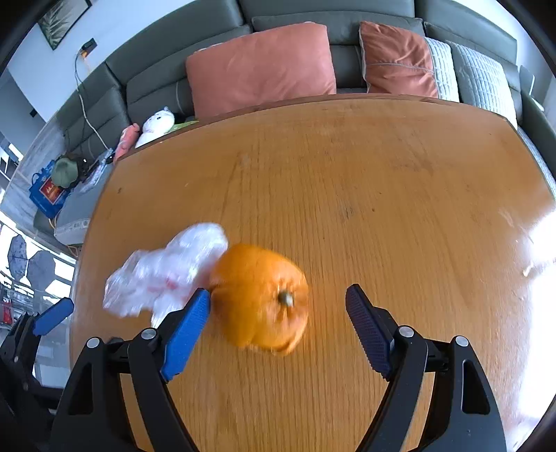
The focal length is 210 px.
[request] Say the depth of the surface at (194, 119).
[reply] About 74.3 centimetres
[request] From the camera's point of view, is the surface at (110, 186) or the surface at (279, 419) farther away?
[reply] The surface at (110, 186)
[request] Quick one: depth of the surface at (276, 198)?
[reply] About 17.7 centimetres
[request] what depth is the surface at (231, 263) at
[reply] About 11.5 centimetres
[request] Guess how far the surface at (358, 364) is from the lens.
[reply] About 11.2 centimetres
[request] Please report the distance between the lens and the surface at (427, 198).
[reply] About 14.7 centimetres
